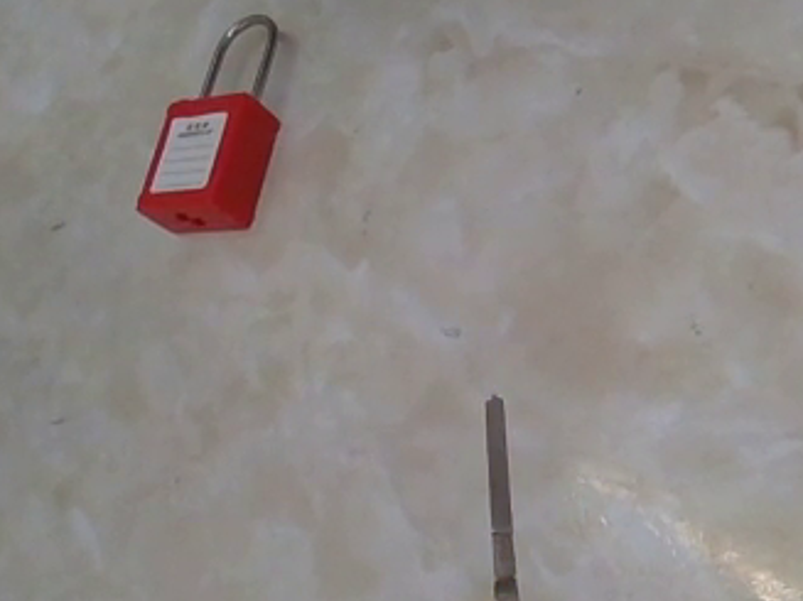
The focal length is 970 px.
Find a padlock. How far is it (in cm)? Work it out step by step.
Position in the image: (217, 138)
Endpoints: (171, 108), (274, 142)
Size in pixels = √((274 − 171)² + (142 − 108)²) = 108 px
Actual size ≈ 4.0 cm
Depth = focal length × actual size ÷ size in pixels = 970 × 4.0 ÷ 108 = 35.9 cm
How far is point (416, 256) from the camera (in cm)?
30.2
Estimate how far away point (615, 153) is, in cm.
28.3
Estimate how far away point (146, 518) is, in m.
0.310
